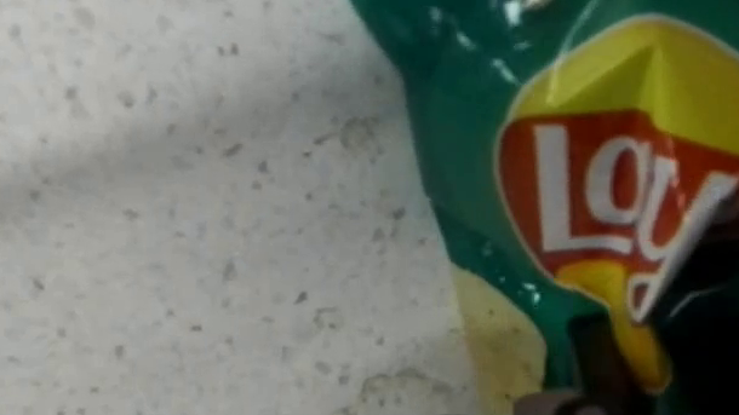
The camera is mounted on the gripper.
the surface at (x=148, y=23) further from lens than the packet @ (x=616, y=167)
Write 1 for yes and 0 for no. 1
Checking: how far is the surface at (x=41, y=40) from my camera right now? 17.5cm
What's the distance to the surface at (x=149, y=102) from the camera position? 18.1cm
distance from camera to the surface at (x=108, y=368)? 19.7cm
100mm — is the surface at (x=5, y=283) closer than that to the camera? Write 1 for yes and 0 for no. 0
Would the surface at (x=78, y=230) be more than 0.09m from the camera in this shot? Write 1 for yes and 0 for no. 1
